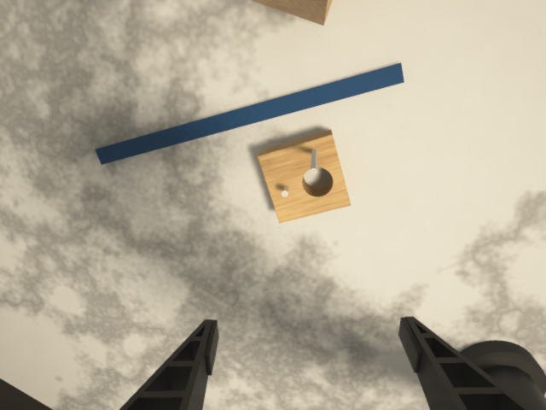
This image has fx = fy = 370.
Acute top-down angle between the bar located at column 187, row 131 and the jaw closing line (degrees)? 14
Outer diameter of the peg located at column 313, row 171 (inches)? 0.2
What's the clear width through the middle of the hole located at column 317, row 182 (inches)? 1.0
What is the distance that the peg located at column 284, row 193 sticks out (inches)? 0.6
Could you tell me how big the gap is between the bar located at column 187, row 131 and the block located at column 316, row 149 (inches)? 0.9
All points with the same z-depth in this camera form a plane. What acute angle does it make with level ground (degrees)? 21
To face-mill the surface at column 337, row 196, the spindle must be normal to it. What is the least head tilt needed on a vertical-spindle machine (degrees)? 0
